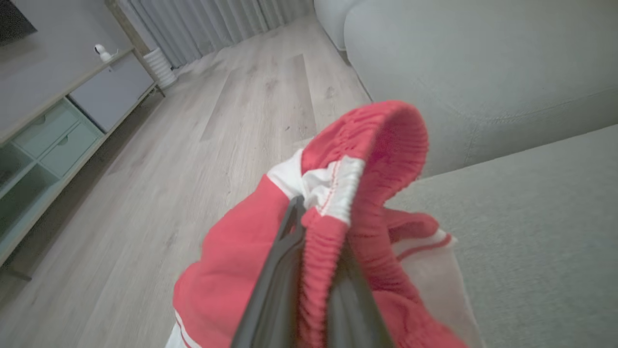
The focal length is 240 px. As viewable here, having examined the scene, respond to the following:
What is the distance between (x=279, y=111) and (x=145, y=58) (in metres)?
2.00

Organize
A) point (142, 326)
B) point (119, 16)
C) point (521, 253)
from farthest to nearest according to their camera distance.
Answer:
point (119, 16)
point (142, 326)
point (521, 253)

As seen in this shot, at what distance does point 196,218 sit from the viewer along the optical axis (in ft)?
3.21

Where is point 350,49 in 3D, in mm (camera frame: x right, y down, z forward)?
(197, -652, 1122)

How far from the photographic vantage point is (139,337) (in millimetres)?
699

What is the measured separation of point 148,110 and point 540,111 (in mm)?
2791

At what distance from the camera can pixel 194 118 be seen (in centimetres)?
172.6

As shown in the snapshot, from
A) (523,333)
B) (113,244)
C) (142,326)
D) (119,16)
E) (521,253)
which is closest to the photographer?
(523,333)

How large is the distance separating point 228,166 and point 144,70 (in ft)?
5.96

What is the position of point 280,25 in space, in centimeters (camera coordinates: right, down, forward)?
(-36.9, -202.5, 295.1)

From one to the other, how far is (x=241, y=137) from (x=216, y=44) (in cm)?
252.6

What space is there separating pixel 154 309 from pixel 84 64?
2.40 m

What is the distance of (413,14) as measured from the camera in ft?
2.45

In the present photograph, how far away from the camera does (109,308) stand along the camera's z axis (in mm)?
808

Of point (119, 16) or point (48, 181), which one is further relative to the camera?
point (119, 16)

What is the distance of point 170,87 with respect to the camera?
2587 mm

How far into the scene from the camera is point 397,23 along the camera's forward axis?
0.75 m

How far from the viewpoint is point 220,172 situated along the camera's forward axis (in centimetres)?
114.5

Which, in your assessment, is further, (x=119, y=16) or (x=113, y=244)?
(x=119, y=16)

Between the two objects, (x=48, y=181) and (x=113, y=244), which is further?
(x=48, y=181)

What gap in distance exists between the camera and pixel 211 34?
2.99m

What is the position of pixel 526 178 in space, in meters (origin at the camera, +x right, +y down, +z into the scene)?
(0.255, -0.008, 0.267)

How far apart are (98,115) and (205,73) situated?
1229 mm
